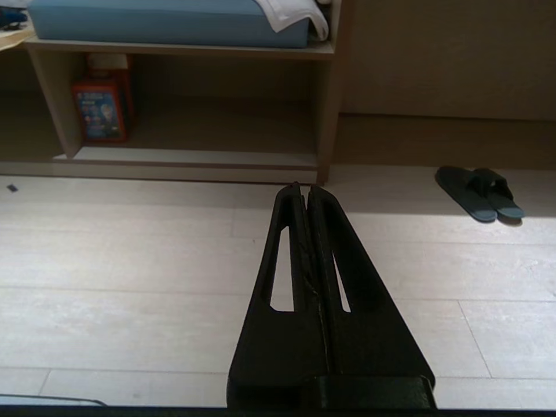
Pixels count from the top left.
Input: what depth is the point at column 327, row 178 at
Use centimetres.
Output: About 127 centimetres.
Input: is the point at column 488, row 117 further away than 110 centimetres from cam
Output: yes
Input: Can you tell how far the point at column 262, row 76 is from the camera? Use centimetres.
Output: The depth is 150 centimetres.
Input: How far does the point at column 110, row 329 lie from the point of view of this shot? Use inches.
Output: I'd estimate 32 inches.
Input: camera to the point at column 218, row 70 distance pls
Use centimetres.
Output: The depth is 149 centimetres.
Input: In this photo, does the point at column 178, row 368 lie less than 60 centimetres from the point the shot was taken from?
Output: no
